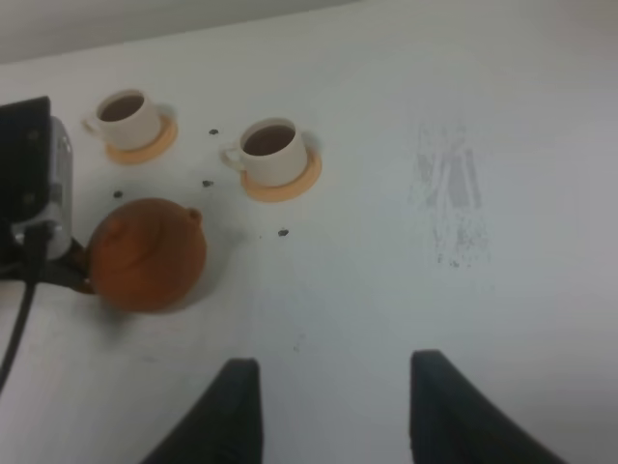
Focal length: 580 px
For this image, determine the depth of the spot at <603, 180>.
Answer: 0.443 meters.
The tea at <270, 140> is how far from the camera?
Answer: 0.509 meters.
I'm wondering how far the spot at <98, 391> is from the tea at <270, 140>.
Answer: 0.244 meters.
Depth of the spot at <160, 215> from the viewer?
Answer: 0.402 meters.
